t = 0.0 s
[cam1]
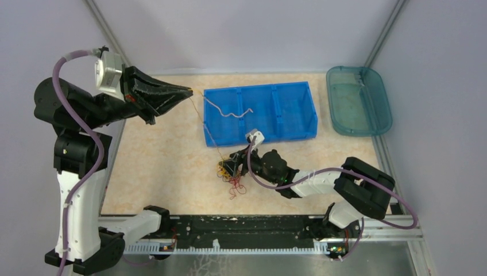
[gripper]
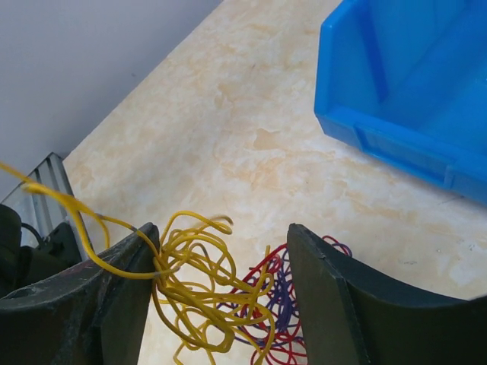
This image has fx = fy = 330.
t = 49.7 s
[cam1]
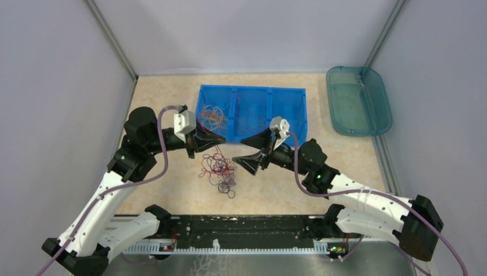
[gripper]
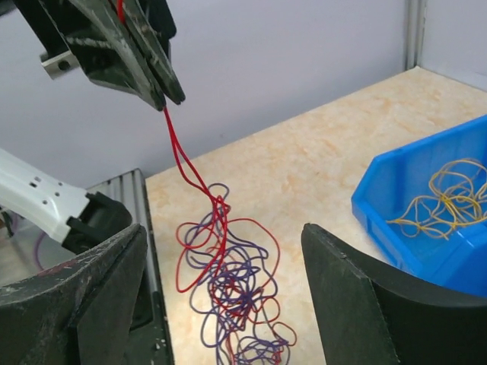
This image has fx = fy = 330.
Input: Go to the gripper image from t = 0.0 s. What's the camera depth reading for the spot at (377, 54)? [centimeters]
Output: 27.3 cm
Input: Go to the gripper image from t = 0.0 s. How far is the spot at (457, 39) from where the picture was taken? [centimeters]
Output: 31.0 cm
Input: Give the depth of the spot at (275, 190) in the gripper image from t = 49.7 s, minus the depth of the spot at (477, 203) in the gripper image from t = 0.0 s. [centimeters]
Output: 36.4 cm
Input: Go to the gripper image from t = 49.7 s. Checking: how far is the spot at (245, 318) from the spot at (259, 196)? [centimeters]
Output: 22.9 cm
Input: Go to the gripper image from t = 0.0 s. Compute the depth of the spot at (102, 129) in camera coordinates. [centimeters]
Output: 56.2 cm
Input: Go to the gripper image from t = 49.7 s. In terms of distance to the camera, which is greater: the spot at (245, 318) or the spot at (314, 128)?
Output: the spot at (314, 128)
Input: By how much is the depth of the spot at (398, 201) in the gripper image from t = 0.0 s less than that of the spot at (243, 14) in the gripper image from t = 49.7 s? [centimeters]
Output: 40.0 cm
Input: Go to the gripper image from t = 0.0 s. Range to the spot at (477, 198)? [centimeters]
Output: 20.9 cm
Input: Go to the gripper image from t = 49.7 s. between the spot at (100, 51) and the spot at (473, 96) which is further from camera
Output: the spot at (473, 96)
